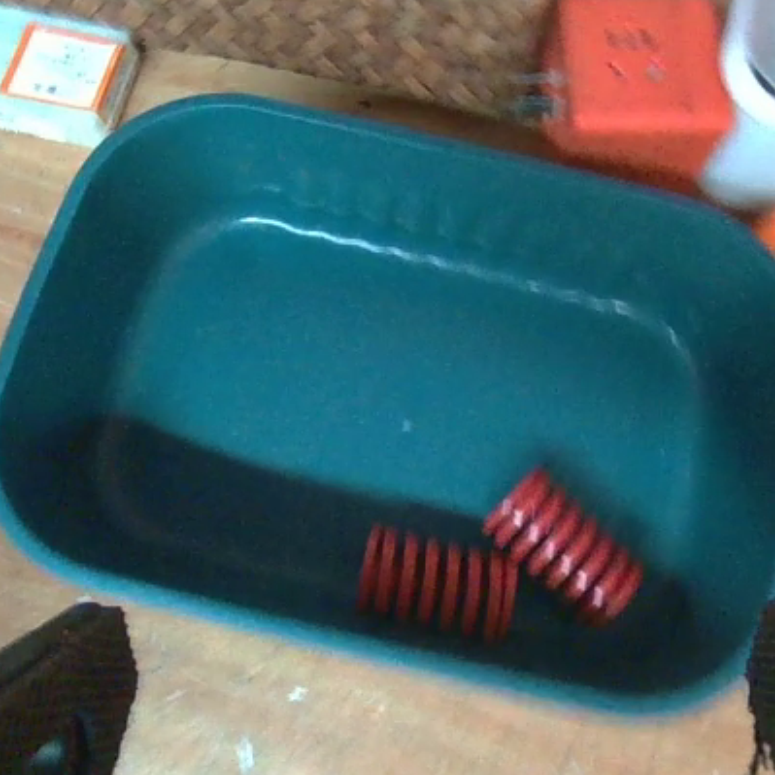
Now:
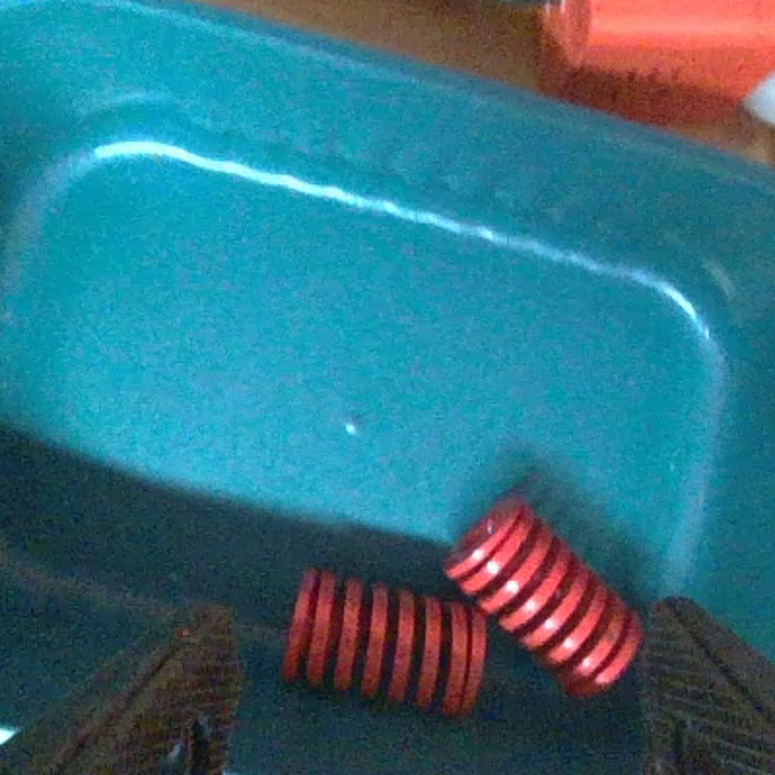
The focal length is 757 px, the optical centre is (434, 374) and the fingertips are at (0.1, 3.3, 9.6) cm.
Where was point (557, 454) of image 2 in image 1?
[569, 446]
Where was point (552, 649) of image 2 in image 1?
[570, 586]
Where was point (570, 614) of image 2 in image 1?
[582, 553]
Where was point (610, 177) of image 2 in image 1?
[597, 225]
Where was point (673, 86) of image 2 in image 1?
[639, 168]
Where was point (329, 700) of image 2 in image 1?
[393, 622]
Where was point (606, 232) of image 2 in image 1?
[599, 272]
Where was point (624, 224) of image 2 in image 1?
[611, 264]
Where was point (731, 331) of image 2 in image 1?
[700, 346]
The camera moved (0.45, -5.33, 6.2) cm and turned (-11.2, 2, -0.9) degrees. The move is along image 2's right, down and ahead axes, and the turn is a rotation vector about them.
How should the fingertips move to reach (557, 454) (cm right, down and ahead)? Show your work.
Same point in image 1: (569, 446)
Lens distortion: small
Without the rotation = (569, 446) rotated by (11.2, -2, 0.9) degrees = (542, 299)
Shift in y = 299 − 454 = -155 px
Pixels from centre = 299 − 374 = -75 px
Depth = (focal length × move down − pixels from centre × move ahead) ÷ shift = (757 × (-5.33) − (-75) × 6.2) ÷ (-155) = (-4034.81 − (-465)) ÷ (-155) = -3569.81 ÷ (-155) = 23.0 cm
Right of the camera = (x − centre x) × depth ÷ focal length = (557 − 434) × 23.0 ÷ 757 = 3.7 cm
Down from the camera = (y − centre y) × depth ÷ focal length = (454 − 374) × 23.0 ÷ 757 = 2.4 cm
Offset = (right, down, depth) − fingertips = (3.7, 2.4, 23.0) − (0.1, 3.3, 9.6) = (3.6, -0.9, 13.4) cm
If I closed now, would that point be between the fingertips? no
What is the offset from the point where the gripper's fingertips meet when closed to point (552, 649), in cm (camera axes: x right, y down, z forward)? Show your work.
Same point in image 1: (570, 586)
Lens distortion: small
Without the rotation = (570, 586) rotated by (11.2, -2, 0.9) degrees = (537, 434)
Shift in y = 434 − 649 = -215 px
Pixels from centre = 434 − 374 = 60 px
Depth = (focal length × move down − pixels from centre × move ahead) ÷ shift = (757 × (-5.33) − 60 × 6.2) ÷ (-215) = (-4034.81 − 372) ÷ (-215) = -4406.81 ÷ (-215) = 20.5 cm
Right of the camera = (x − centre x) × depth ÷ focal length = (552 − 434) × 20.5 ÷ 757 = 3.2 cm
Down from the camera = (y − centre y) × depth ÷ focal length = (649 − 374) × 20.5 ÷ 757 = 7.4 cm
Offset = (right, down, depth) − fingertips = (3.2, 7.4, 20.5) − (0.1, 3.3, 9.6) = (3.1, 4.1, 10.9) cm
If I closed now, would that point be between the fingertips? no
